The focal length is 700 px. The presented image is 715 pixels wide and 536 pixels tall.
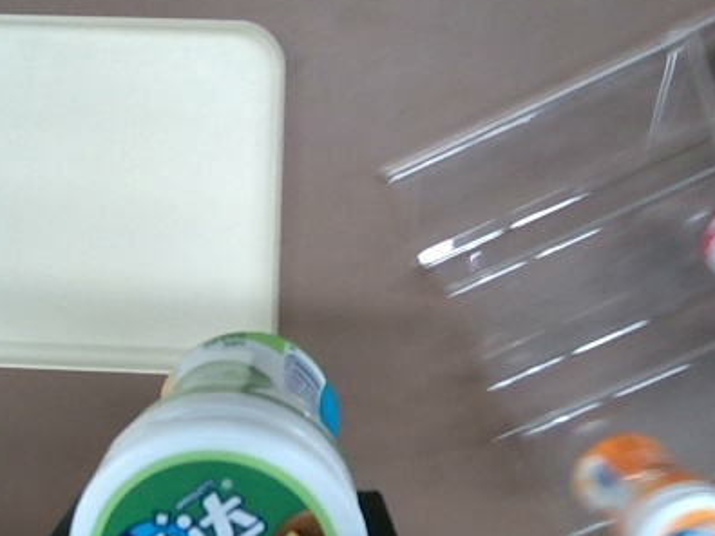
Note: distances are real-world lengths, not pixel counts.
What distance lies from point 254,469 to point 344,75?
17.31 inches

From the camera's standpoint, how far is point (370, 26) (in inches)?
20.32

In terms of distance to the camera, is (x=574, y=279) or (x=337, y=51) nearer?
(x=337, y=51)

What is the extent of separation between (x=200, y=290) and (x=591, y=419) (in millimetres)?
329

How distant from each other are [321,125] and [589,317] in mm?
257

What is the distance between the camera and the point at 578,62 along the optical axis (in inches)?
21.07

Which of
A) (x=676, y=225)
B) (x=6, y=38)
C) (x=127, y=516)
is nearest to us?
(x=127, y=516)

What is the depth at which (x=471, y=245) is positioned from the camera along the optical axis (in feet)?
1.803

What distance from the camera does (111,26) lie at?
19.50 inches

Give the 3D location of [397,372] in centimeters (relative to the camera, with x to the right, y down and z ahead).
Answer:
(3.1, 8.3, 56.1)

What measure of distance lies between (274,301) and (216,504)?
1.396ft

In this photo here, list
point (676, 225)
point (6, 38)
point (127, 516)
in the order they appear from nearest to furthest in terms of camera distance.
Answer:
point (127, 516), point (6, 38), point (676, 225)

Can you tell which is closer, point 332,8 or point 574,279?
point 332,8

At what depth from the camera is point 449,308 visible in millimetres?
556

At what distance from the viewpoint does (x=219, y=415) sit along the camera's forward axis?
123 mm

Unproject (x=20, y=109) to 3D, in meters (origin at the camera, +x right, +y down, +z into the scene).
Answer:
(-0.251, -0.119, 0.498)

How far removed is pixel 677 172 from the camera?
554 mm

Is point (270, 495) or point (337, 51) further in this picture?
point (337, 51)

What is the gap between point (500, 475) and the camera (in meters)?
0.583

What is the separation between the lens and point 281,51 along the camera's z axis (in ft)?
1.678

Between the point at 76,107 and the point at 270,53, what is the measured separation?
0.150m

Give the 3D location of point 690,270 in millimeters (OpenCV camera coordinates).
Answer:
(255, 2, 568)

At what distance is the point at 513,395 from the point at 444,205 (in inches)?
6.42
